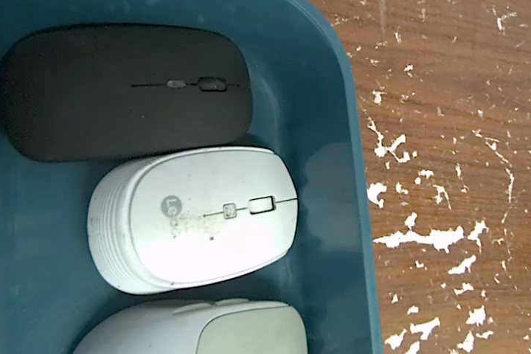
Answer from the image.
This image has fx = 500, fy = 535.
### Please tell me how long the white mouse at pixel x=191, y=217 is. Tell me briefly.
9.5 centimetres end to end.

